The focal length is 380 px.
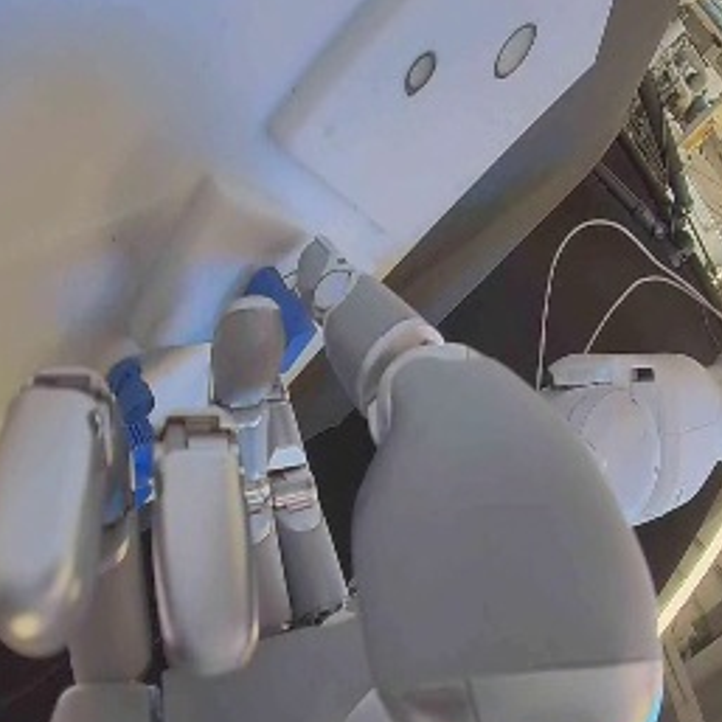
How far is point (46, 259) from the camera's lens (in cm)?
6.5

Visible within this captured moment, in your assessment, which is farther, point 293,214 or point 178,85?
point 293,214

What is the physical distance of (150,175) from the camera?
75mm

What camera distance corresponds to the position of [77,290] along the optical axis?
0.261 ft

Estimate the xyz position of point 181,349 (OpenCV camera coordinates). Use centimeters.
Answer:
(-7.2, -0.4, 14.1)

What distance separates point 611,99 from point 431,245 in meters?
0.230

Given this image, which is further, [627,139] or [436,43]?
[627,139]

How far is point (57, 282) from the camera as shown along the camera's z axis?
7.2cm

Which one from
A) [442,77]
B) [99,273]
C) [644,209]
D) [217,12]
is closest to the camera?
[217,12]

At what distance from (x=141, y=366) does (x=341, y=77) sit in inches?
4.16

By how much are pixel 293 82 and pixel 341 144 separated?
0.025 m

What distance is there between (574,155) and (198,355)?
15.75 inches

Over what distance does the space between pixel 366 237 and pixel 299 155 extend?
7.9cm

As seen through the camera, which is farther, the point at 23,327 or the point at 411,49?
the point at 411,49

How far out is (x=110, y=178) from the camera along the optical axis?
0.219 feet

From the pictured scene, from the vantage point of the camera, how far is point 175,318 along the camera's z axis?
4.44 inches

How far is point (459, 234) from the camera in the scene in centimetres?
29.2

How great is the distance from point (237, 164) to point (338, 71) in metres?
0.032

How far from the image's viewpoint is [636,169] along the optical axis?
58.0 cm

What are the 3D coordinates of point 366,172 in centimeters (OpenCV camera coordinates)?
(0.2, -5.3, 12.8)

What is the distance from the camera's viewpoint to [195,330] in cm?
12.4

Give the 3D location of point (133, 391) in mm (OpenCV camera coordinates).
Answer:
(-79, 7, 117)

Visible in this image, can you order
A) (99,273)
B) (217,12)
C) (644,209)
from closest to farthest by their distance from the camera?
(217,12) → (99,273) → (644,209)
